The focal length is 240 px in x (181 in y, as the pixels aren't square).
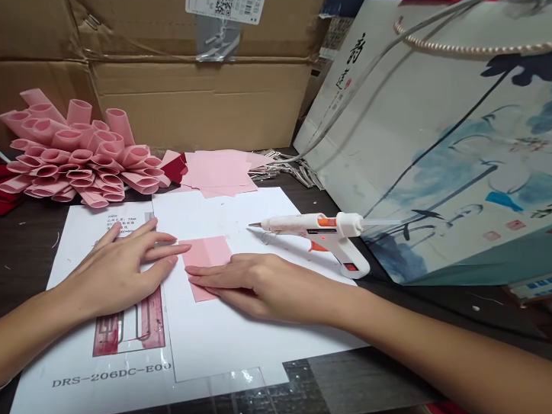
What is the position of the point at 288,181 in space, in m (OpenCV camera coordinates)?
(0.017, -0.057, 0.456)

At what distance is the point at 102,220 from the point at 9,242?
4.36 inches

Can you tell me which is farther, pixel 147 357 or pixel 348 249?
pixel 348 249

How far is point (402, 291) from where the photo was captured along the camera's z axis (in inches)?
12.37

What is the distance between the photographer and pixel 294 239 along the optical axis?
339mm

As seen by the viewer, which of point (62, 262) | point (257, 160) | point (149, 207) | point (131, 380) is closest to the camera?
point (131, 380)

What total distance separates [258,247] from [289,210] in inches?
4.14

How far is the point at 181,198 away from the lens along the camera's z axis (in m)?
0.343

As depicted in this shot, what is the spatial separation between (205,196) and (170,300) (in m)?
0.208

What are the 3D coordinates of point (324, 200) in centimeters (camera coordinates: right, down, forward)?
(7.0, -1.1, 42.7)

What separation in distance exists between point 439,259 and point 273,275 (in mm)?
164

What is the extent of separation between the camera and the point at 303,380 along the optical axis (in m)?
0.198

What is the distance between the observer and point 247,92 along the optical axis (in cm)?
42.6

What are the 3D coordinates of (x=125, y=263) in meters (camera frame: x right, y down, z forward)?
(-0.130, 0.065, 0.185)

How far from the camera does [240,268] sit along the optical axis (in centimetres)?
22.1

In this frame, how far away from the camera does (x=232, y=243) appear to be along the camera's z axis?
0.994ft

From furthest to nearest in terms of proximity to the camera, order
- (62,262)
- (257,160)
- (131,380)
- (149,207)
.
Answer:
(257,160) → (149,207) → (62,262) → (131,380)

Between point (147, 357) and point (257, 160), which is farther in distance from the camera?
point (257, 160)

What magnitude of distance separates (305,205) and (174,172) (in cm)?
21.7

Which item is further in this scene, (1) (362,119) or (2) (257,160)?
(2) (257,160)

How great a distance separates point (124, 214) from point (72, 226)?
0.068 meters

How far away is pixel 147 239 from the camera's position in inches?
8.60

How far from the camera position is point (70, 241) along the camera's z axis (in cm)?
23.5
